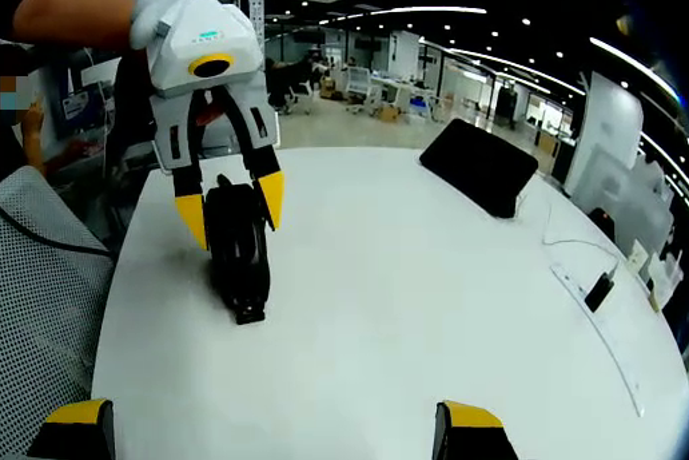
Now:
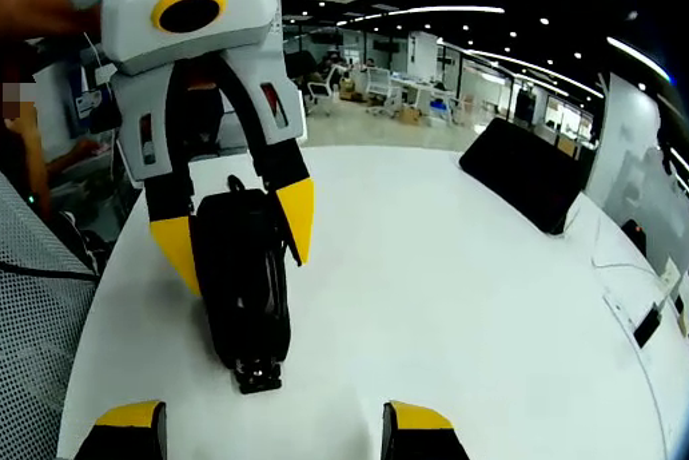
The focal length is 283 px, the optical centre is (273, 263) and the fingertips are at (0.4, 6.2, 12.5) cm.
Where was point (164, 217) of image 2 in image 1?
[186, 194]
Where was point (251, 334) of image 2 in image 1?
[244, 278]
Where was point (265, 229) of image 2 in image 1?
[252, 203]
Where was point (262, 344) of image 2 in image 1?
[250, 286]
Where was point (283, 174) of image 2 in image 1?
[263, 168]
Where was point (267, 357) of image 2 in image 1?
[254, 297]
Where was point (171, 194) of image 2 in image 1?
[189, 180]
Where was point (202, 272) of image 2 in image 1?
[211, 235]
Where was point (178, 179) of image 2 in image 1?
[194, 170]
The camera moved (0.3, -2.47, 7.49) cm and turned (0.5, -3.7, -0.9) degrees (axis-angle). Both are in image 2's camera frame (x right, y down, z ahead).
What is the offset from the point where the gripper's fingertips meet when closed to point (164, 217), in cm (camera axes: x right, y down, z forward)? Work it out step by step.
In image 1: (186, 194)
Lens distortion: small
Corrected for the turn = (186, 194) rotated by (-0.5, 3.7, 0.9) degrees = (207, 197)
Parallax in x = 207 − 164 = 43 px
Pixels from centre = 207 − 273 = -66 px
Depth = (focal length × move right − pixels from centre × move ahead) / parallax = (283 × 0.3 − (-66) × 7.49) / 43 = (84.9 − (-494.34)) / 43 = 579.24 / 43 = 13.5 cm
Right of the camera ≈ -5.5 cm
Down from the camera ≈ -2.4 cm
Offset = (right, down, depth) − fingertips = (-5.5, -2.4, 13.5) − (0.4, 6.2, 12.5) = (-5.9, -8.6, 1.0) cm
Would closing now pinch that exact spot? no
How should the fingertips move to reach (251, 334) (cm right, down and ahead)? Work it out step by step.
In image 1: (244, 278)
Lens distortion: small
Corrected for the turn = (244, 278) rotated by (-0.5, 3.7, 0.9) degrees = (262, 280)
Parallax in y = 280 − 334 = -54 px
Pixels from centre = 280 − 263 = 17 px
Depth = (focal length × move down − pixels from centre × move ahead) / parallax = (283 × (-2.47) − 17 × 7.49) / (-54) = (-699.01 − 127.33) / (-54) = -826.34 / (-54) = 15.3 cm
Right of the camera = (x − centre x) × depth / focal length = (251 − 273) × 15.3 / 283 = -1.2 cm
Down from the camera = (y − centre y) × depth / focal length = (334 − 263) × 15.3 / 283 = 3.8 cm
Offset = (right, down, depth) − fingertips = (-1.2, 3.8, 15.3) − (0.4, 6.2, 12.5) = (-1.6, -2.4, 2.8) cm
Would closing now pinch that exact spot? no
